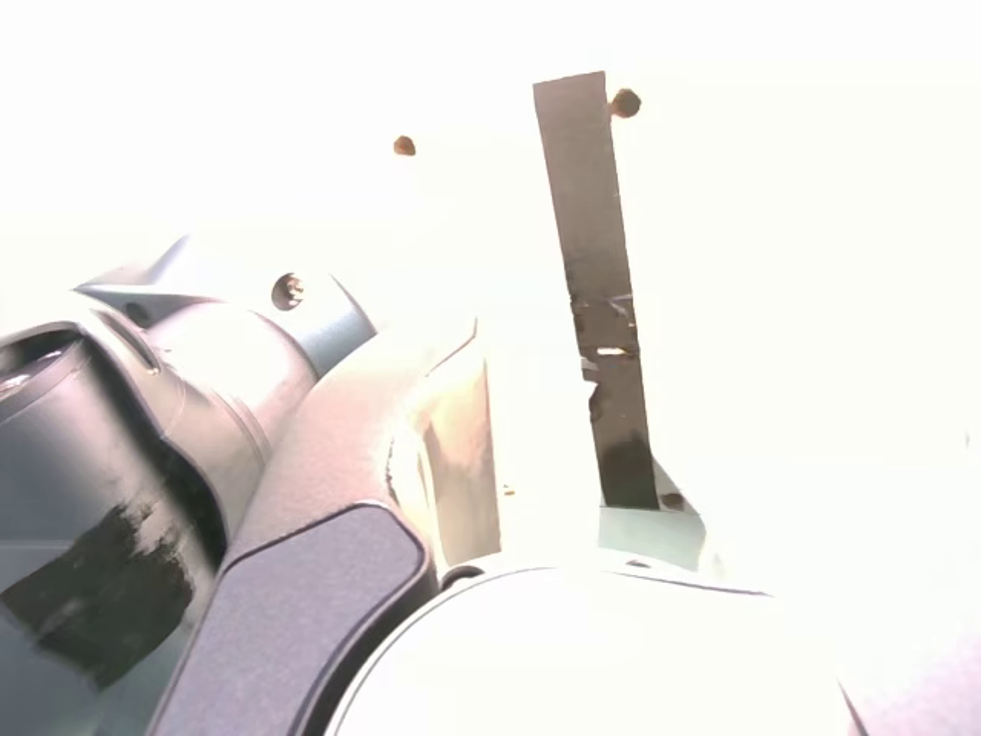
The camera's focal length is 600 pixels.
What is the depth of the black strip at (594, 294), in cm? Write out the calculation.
Real size ≈ 1.9 cm
Endpoints: (570, 299), (630, 289)
Size in the image = √((630 - 570)² + (299 - 289)²) = 61 px
Depth = focal length · real size / size in the image = 600 · 1.9 / 61 = 18.7 cm
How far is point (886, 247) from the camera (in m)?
0.150
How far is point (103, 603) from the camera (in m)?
0.139
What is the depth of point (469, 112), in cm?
16.5
